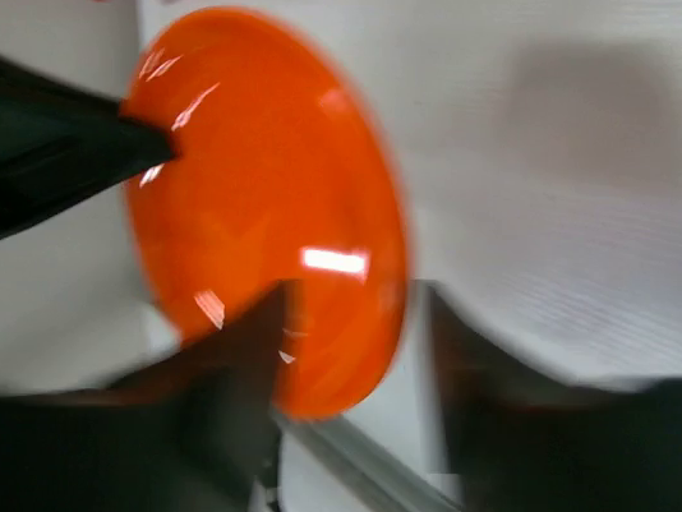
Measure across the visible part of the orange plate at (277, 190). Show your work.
True size ≈ 14.3 cm
Edge pixels: (211, 9), (319, 416)
Size in the image = √((319 − 211)² + (416 − 9)²) = 421 px
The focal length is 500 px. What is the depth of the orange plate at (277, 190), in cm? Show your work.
Distance = focal length × true size ÷ size in the image = 500 × 14.3 ÷ 421 = 17.0 cm
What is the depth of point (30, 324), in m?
0.693
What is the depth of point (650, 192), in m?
0.229
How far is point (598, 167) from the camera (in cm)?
24.5
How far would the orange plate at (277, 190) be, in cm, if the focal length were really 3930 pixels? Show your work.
Distance = focal length × true size ÷ size in the image = 3930 × 14.3 ÷ 421 = 133.5 cm
